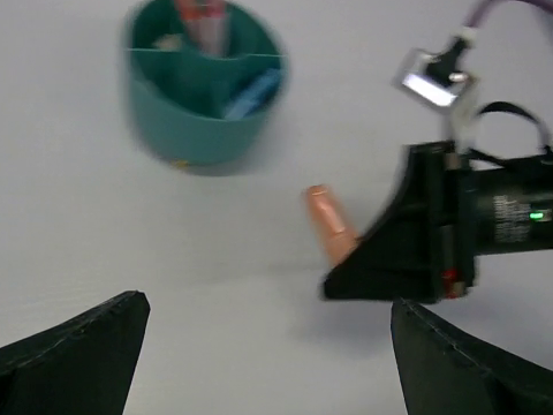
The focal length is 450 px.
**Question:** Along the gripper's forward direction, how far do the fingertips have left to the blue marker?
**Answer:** 30.3 cm

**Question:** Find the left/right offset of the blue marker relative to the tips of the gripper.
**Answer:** left: 2.7 cm

